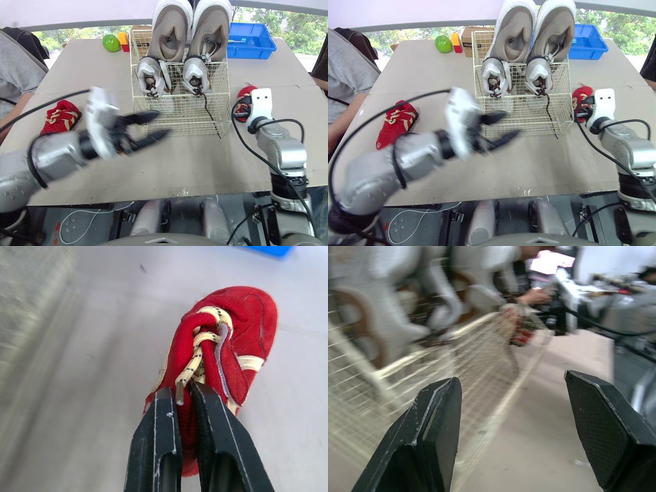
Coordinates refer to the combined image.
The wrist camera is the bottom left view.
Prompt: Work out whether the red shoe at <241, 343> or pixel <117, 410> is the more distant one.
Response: Pixel <117, 410>

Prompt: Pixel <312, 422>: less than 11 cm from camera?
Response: No

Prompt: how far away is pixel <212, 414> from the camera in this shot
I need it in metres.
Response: About 0.068 m

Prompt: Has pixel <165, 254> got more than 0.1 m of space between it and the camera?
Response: Yes

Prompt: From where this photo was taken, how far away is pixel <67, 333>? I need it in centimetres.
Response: About 17.8 cm

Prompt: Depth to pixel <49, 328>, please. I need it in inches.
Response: About 7.0 in

